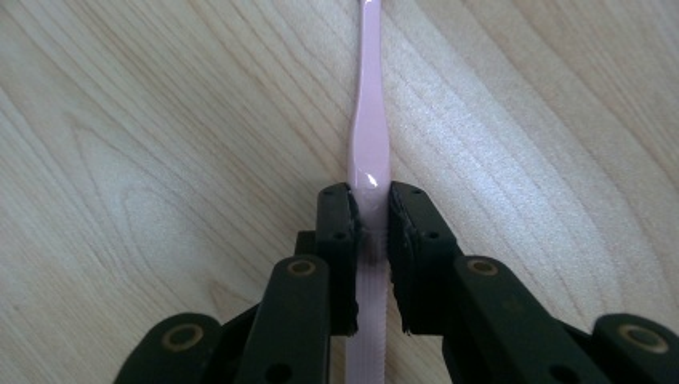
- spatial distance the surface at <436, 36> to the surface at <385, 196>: 56 mm
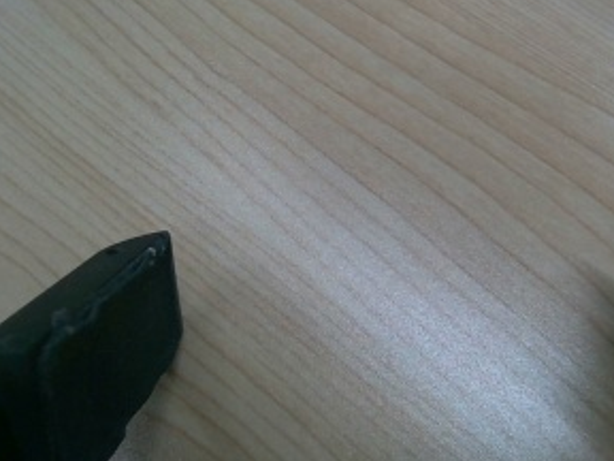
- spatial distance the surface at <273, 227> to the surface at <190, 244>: 19 mm
